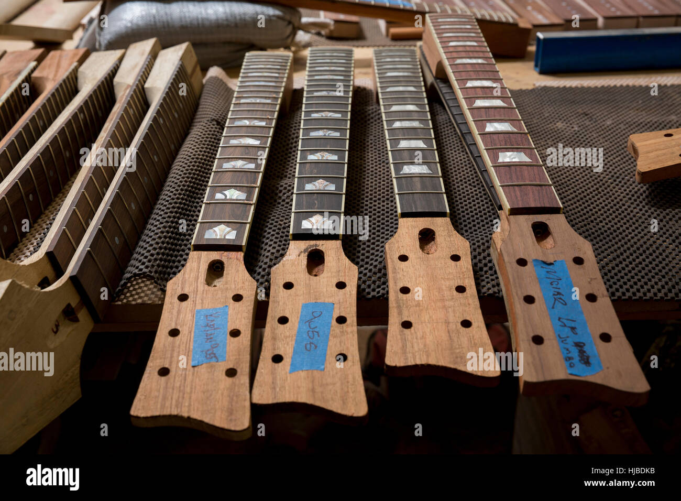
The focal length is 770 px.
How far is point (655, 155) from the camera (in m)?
0.730
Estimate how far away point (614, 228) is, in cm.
69.0
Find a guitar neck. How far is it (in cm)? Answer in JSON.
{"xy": [136, 179], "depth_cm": 71.1}
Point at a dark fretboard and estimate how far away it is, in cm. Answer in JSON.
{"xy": [492, 117], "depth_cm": 77.2}
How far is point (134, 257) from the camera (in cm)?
67.4
